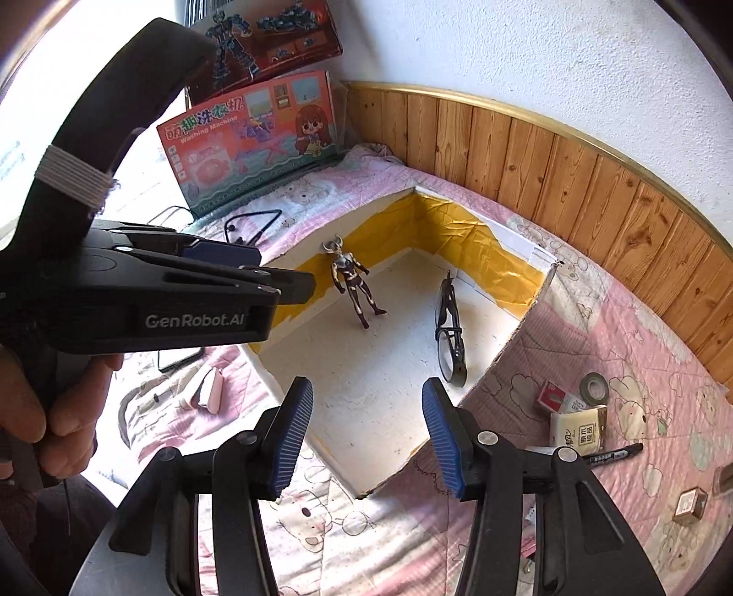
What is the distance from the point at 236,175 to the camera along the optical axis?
0.633 metres

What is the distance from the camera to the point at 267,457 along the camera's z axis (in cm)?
7.1

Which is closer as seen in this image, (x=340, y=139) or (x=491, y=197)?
(x=491, y=197)

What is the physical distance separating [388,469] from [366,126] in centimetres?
81.9

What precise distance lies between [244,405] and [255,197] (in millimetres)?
525

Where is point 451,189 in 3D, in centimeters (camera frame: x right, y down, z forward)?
(19.0, -27.3, 57.0)

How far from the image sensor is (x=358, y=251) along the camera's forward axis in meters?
0.373

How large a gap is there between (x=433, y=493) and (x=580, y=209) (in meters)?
0.533

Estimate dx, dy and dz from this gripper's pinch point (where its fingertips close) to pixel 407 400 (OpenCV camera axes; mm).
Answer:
(44, 63, 171)

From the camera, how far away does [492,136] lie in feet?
1.496

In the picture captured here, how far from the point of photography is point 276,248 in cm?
48.2

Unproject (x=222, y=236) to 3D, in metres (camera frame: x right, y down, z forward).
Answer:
(-0.304, -0.159, 0.529)

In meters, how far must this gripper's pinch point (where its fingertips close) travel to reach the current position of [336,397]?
0.190

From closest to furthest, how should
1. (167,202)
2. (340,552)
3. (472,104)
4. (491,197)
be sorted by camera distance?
1. (340,552)
2. (472,104)
3. (491,197)
4. (167,202)

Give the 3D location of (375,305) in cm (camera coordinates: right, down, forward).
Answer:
(1.3, -0.9, 38.7)

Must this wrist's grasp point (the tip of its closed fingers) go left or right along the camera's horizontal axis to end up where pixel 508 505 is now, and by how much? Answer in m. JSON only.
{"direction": "right", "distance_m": 0.032}

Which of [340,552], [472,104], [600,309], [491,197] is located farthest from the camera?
[491,197]

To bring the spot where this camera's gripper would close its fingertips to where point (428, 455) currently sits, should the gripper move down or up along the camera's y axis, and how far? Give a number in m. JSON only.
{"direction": "down", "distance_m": 0.111}

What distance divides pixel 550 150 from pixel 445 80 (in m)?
0.271

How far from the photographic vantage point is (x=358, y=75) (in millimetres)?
580

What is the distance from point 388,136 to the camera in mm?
662

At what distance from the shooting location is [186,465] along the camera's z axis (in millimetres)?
64

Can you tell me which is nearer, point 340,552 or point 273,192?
point 340,552

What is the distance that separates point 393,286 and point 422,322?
7.3 cm

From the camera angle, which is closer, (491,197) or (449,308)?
(449,308)

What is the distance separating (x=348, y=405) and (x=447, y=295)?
17.8 cm

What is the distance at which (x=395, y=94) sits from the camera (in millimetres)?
551
